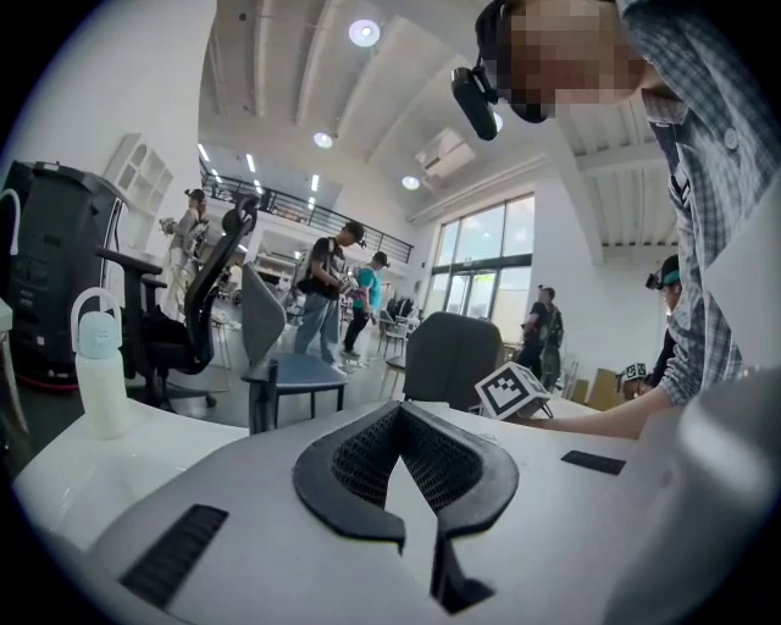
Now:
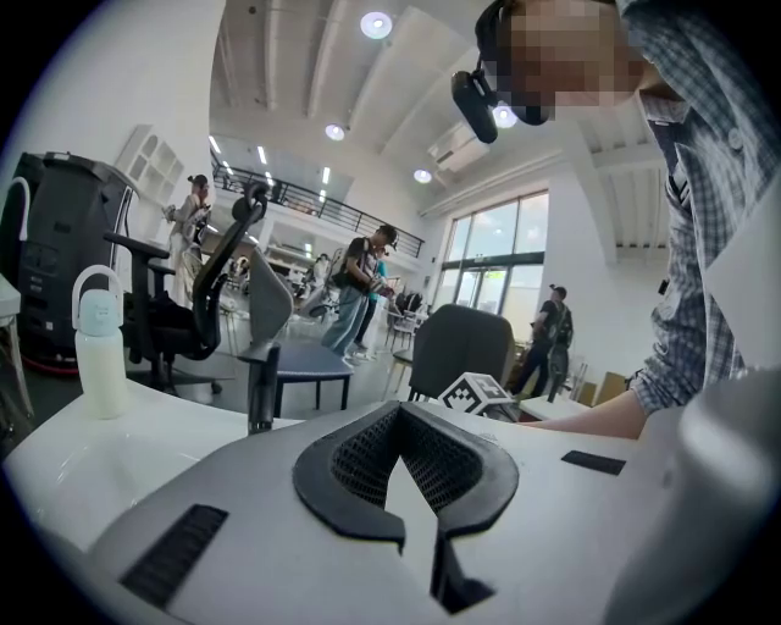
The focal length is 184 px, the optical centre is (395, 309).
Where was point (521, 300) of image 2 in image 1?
[511, 302]
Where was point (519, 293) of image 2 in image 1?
[508, 295]
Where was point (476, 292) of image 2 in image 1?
[466, 295]
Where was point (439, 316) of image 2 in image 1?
[430, 323]
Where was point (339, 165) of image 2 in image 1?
[328, 172]
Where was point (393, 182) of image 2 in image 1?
[381, 189]
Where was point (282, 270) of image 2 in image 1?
[272, 279]
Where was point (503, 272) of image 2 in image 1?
[492, 275]
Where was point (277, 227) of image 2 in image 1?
[267, 236]
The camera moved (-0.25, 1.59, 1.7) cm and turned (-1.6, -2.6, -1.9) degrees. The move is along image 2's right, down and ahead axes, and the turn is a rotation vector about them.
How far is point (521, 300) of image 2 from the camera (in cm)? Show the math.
Match in image 1: (511, 302)
Lens distortion: too large to triangulate
Depth by eye ~ 345.3 cm
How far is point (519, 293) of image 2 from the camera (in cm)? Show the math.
Match in image 1: (508, 295)
Lens distortion: too large to triangulate
Depth by eye ~ 354.0 cm
